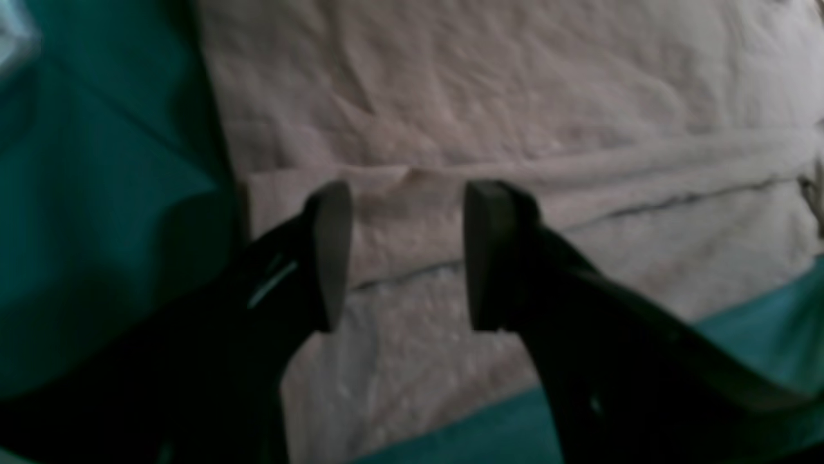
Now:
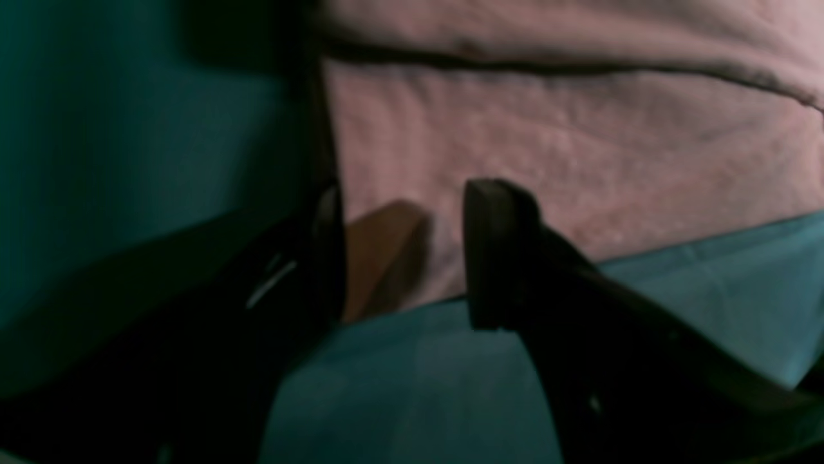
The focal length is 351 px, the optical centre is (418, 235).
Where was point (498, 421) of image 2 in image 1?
out of view
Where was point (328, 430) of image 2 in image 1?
out of view
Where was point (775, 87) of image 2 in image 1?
[699, 196]
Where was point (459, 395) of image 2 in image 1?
out of view
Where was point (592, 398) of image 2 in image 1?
on the gripper
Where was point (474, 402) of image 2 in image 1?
out of view
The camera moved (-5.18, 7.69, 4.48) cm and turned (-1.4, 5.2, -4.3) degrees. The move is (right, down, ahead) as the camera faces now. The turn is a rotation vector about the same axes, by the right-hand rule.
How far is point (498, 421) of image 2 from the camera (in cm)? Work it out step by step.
In image 1: out of view, so can't triangulate
Depth by eye: about 15.1 cm
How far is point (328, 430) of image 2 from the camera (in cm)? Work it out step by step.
In image 1: out of view, so can't triangulate
Depth by eye: about 12.1 cm
